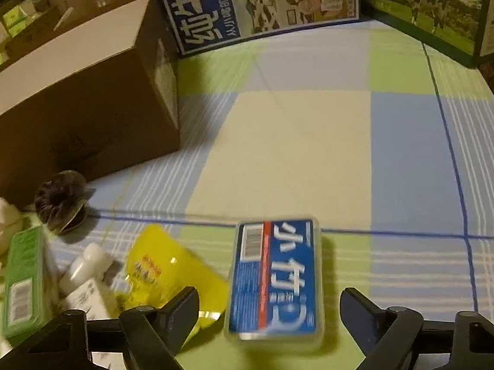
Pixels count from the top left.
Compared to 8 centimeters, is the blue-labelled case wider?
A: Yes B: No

B

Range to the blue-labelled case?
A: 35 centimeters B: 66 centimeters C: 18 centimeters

C

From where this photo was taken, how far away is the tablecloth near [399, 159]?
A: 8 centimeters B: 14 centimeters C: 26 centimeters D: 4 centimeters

C

